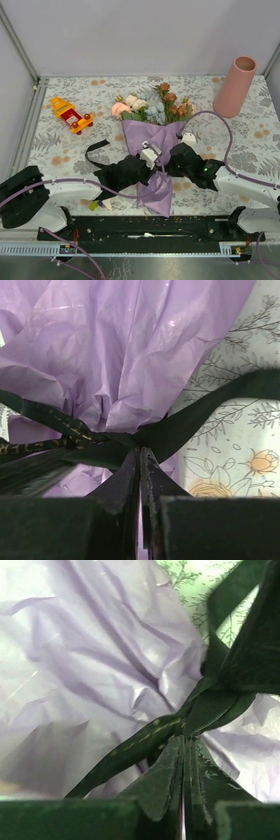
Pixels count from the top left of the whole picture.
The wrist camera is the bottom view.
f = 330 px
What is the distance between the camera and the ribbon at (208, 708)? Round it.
15 centimetres.
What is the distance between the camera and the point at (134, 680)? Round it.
19 centimetres.
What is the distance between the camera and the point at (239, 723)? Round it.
18 centimetres.
